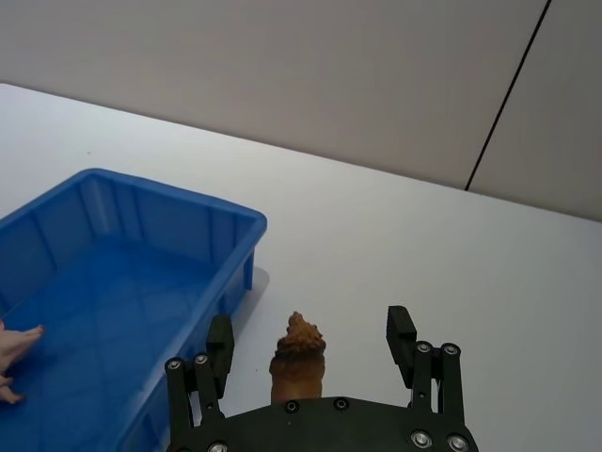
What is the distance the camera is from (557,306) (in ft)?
1.176

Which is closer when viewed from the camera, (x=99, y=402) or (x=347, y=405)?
(x=347, y=405)

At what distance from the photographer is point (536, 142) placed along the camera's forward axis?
461 millimetres

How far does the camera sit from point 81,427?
23.0cm

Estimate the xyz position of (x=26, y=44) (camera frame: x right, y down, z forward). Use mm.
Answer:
(-433, -289, 584)

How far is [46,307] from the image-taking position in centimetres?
29.4

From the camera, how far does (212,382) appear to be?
0.453 feet

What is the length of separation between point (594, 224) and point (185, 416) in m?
0.558

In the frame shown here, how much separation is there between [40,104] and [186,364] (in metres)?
0.627

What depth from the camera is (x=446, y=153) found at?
1.644ft

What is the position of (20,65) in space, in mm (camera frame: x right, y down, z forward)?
(-464, -268, 612)

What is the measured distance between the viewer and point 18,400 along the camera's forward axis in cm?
23.8

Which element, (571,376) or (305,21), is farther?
(305,21)

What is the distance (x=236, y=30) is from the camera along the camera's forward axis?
485 mm

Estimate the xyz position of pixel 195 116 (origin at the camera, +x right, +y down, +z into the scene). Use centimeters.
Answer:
(-16.2, -17.2, 57.6)

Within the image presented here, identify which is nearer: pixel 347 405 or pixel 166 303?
pixel 347 405

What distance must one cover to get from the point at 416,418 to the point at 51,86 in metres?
0.740

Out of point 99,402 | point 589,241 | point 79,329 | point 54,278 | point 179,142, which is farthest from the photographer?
point 179,142

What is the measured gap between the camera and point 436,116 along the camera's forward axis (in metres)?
0.477

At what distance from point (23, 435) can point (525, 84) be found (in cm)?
56.2

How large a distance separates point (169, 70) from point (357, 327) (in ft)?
1.502

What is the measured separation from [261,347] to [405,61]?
0.373 meters

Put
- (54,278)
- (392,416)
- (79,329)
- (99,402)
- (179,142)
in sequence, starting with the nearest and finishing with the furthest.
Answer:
(392,416)
(99,402)
(79,329)
(54,278)
(179,142)
